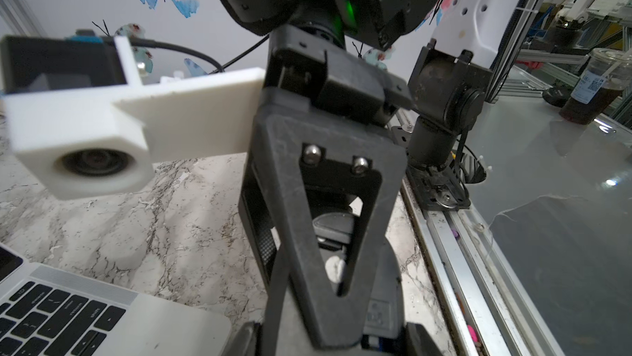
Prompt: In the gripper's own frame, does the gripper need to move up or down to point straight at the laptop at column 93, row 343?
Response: down

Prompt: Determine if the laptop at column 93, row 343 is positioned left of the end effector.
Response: yep

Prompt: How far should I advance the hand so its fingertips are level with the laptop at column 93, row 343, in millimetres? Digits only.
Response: 55

